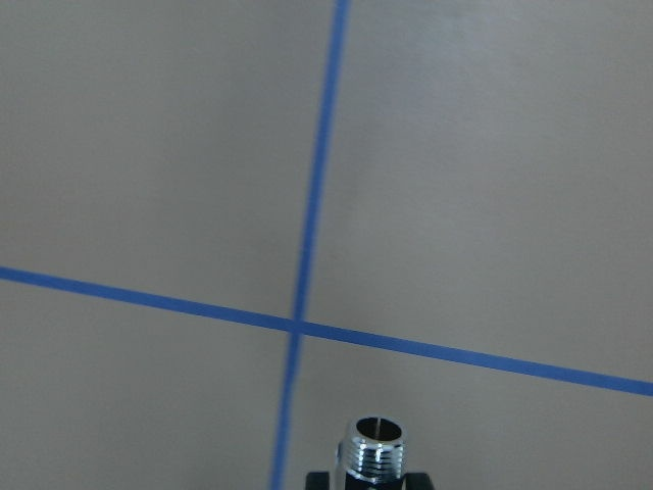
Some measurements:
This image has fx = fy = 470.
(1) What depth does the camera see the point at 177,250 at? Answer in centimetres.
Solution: 36.0
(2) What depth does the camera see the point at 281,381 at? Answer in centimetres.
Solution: 36.2
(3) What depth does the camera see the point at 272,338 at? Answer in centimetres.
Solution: 36.0
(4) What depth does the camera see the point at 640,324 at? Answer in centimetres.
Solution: 33.6
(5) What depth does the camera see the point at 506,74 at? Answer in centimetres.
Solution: 33.0
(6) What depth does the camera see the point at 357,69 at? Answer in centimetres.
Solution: 33.8
